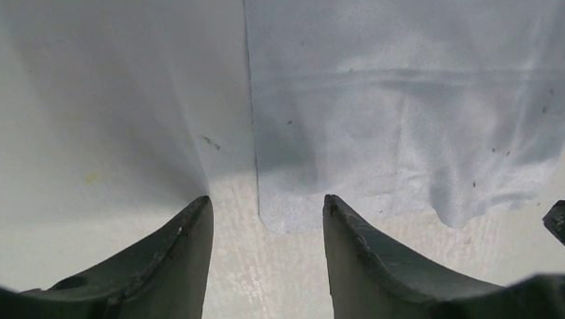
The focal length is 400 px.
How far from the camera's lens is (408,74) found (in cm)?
14.2

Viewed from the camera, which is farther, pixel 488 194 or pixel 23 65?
pixel 488 194

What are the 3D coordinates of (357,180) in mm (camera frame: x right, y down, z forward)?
(30, 8, 161)

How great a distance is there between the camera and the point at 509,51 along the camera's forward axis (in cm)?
14.7

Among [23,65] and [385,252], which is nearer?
[385,252]

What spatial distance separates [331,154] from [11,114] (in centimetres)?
10.6

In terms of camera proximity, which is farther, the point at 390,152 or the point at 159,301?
the point at 390,152

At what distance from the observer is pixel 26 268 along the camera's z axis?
0.486 feet

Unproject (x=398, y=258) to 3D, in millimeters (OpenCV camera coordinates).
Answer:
(25, 21, 88)

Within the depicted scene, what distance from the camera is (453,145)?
16.3cm

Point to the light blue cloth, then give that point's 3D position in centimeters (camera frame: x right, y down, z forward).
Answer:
(395, 71), at (3.9, -3.1, 14.0)

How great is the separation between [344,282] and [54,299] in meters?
0.077

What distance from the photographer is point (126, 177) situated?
138mm

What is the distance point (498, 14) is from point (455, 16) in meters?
0.016

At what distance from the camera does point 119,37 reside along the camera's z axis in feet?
0.377

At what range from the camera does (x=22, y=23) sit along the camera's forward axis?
0.107 meters

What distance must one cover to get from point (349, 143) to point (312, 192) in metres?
0.024

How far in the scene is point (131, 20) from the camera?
11.3 centimetres
